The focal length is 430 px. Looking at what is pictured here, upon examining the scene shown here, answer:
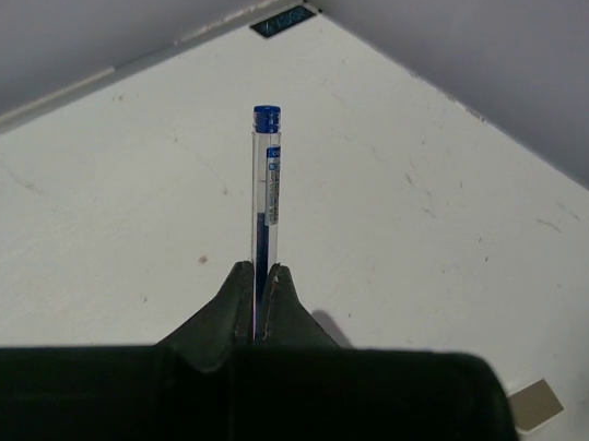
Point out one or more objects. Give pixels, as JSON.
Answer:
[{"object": "clear blue pen", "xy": [267, 190]}]

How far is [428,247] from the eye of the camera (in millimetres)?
409

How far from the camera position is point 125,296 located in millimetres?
318

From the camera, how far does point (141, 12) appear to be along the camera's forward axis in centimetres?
46.0

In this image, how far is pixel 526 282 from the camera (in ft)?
1.345

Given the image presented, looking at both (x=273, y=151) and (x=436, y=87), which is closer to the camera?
(x=273, y=151)

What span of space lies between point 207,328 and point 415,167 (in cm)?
41.5

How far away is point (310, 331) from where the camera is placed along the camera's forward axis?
87mm

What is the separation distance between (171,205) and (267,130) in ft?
0.854

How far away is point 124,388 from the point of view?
3.3 centimetres

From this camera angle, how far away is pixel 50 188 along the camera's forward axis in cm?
35.6

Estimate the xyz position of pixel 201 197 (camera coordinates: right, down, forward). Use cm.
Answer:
(-8.4, -2.1, 38.5)

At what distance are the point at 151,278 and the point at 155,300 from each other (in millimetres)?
19

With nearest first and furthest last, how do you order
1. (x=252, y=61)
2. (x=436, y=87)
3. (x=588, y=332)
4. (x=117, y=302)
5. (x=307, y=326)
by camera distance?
(x=307, y=326), (x=117, y=302), (x=588, y=332), (x=252, y=61), (x=436, y=87)

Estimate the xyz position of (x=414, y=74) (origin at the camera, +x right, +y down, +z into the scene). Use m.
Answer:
(0.157, -0.191, 0.569)

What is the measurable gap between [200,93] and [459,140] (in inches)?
11.88

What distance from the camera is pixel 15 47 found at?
1.227 feet

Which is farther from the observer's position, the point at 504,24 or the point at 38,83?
the point at 504,24
